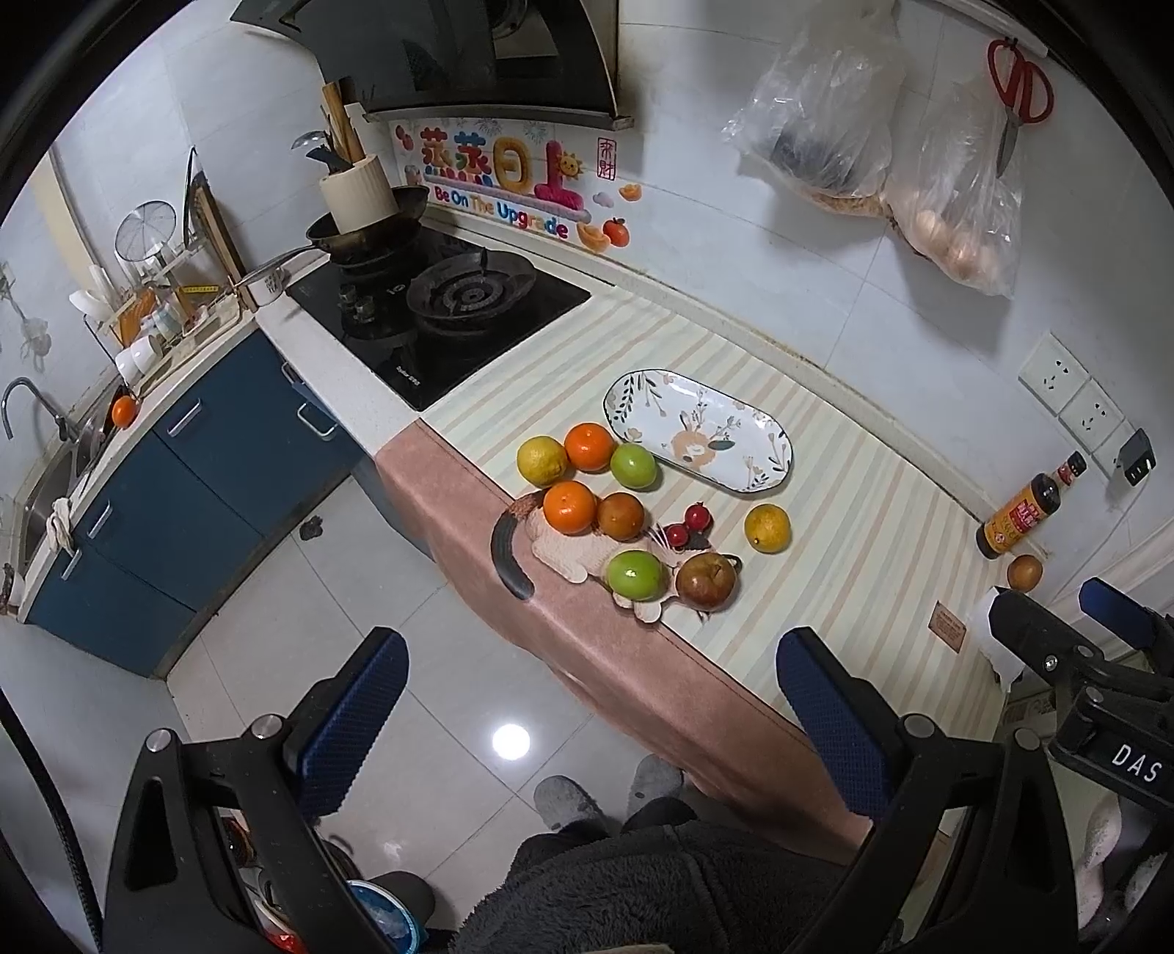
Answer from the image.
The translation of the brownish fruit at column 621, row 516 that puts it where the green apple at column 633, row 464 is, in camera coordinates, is 0.7 inches to the right, 2.4 inches up and 1.4 inches forward.
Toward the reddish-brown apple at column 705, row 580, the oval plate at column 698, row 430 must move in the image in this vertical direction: down.
